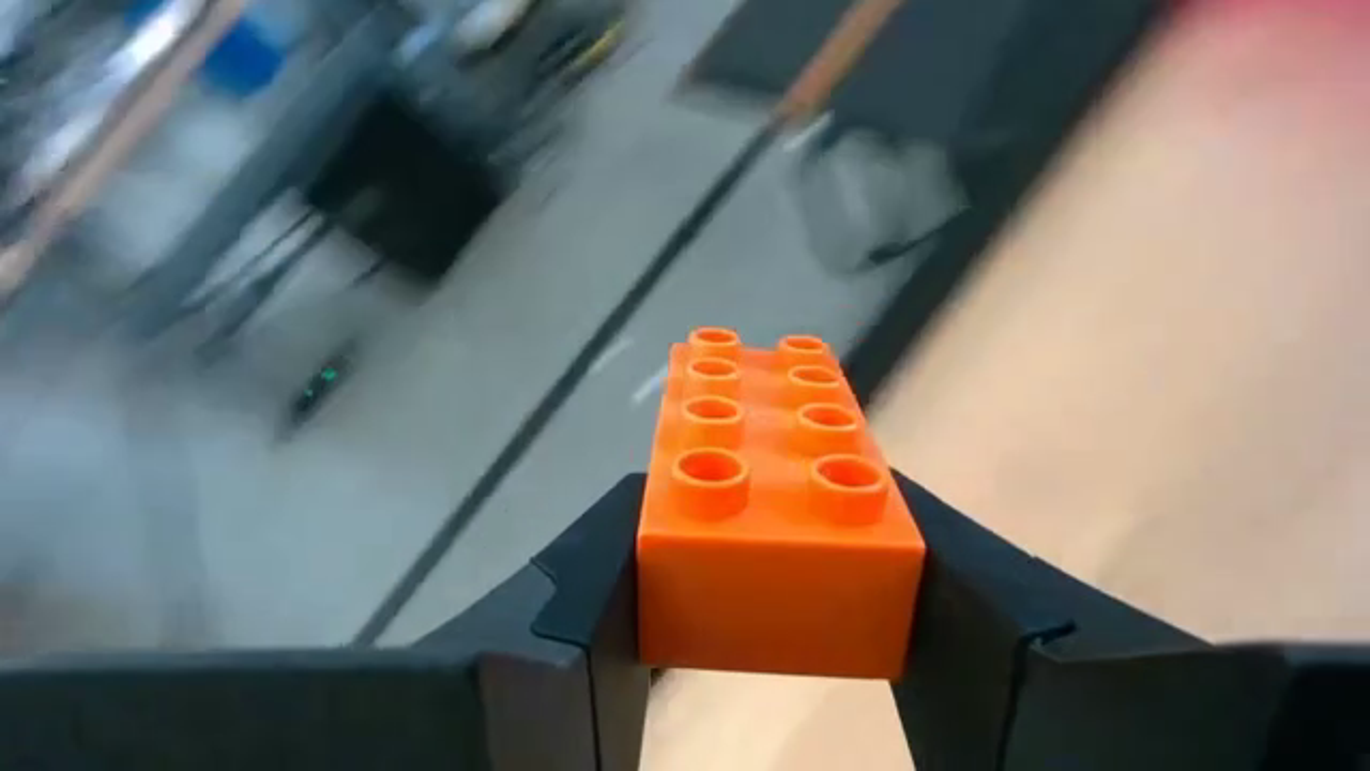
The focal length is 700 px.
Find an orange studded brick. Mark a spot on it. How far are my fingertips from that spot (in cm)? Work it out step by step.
Where the fingertips would meet: pixel (754, 513), depth: about 11.0 cm
Orange studded brick: pixel (778, 532), depth: about 7.7 cm
Ahead = object depth - fingertip depth = 7.7 - 11.0 = -3.3 cm
Right of the fingertips: about 0.0 cm
Down from the fingertips: about -0.4 cm
Straight-line distance = sqrt(ahead^2 + right^2 + down^2) = sqrt((-3.3)^2 + 0.0^2 + (-0.4)^2) = 3.3 cm
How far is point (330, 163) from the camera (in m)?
1.899
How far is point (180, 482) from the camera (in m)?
2.497
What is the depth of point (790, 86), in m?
1.767
